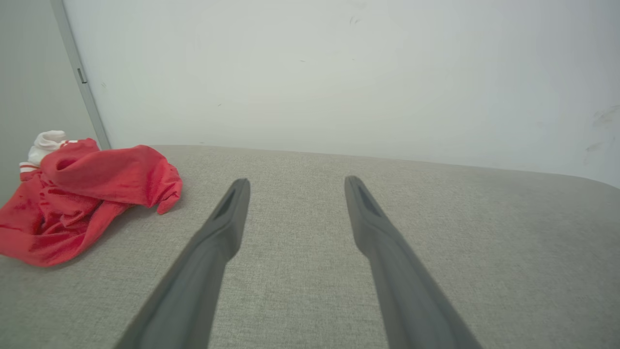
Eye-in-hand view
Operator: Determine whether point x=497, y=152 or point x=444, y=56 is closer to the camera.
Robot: point x=444, y=56
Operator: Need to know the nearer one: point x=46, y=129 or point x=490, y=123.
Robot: point x=46, y=129
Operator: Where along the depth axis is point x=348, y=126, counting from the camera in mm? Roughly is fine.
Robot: around 634 mm
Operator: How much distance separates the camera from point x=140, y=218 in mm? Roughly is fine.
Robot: around 279 mm
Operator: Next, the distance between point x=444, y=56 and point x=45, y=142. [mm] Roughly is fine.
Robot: around 731 mm
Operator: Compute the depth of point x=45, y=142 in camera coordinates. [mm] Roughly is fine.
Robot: around 261 mm
